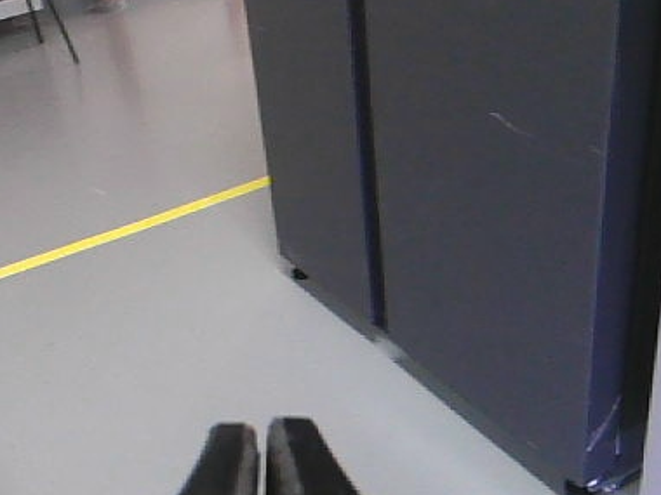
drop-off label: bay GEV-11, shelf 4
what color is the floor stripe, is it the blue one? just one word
yellow

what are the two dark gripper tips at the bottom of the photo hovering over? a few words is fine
the grey floor

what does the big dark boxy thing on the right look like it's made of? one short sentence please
it looks like painted metal panels.

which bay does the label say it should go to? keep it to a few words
bay GEV-11

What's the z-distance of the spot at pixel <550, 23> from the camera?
Maybe 0.99 m.

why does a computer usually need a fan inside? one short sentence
it blows hot air away so the parts don't overheat.

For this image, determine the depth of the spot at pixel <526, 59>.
1.04 m or so.

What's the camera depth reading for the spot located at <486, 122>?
Depth: 1.14 m.

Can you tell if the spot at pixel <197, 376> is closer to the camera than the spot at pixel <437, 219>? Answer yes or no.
no

